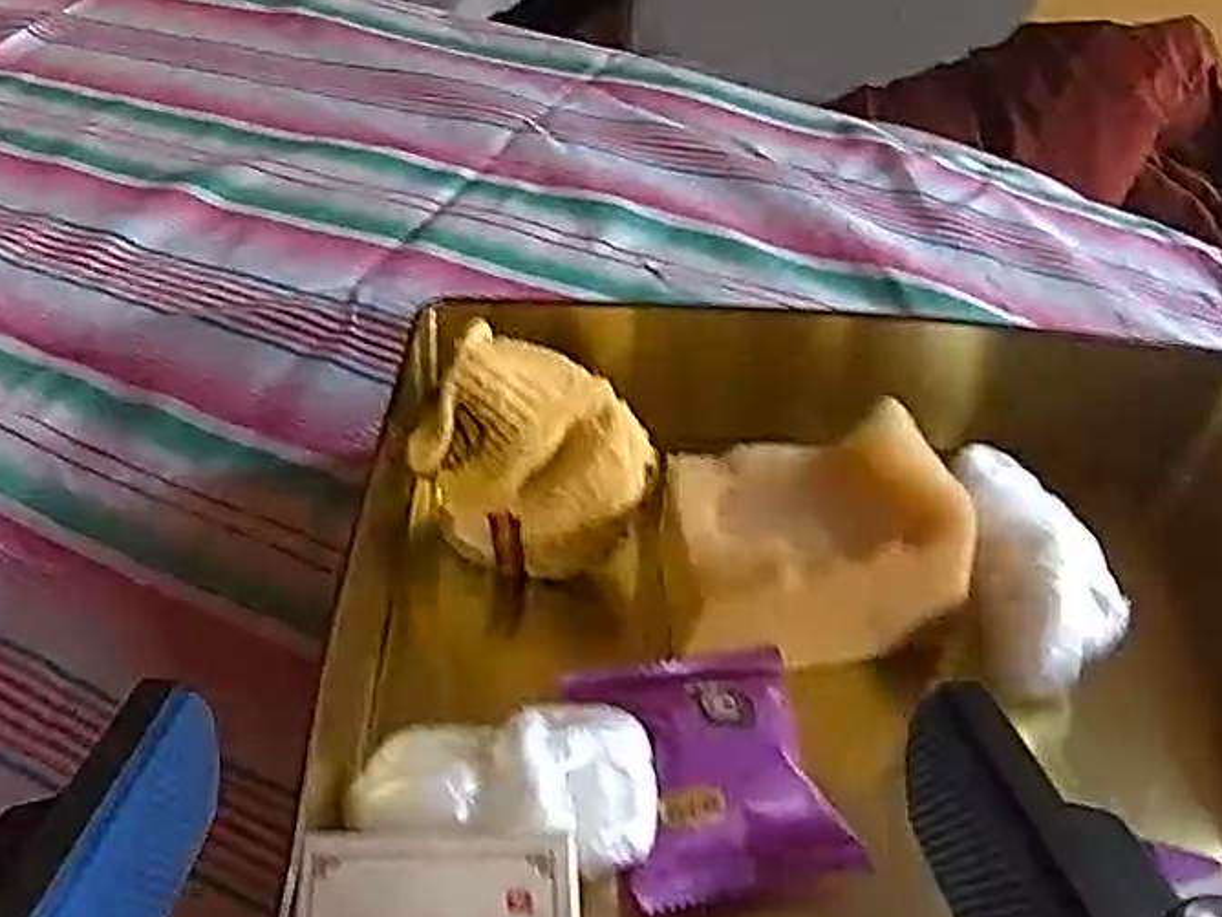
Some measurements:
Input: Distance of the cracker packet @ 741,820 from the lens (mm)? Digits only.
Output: 228
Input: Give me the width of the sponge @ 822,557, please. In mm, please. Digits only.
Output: 80
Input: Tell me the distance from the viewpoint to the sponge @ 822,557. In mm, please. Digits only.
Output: 270
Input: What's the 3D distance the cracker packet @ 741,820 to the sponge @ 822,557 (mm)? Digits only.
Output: 71
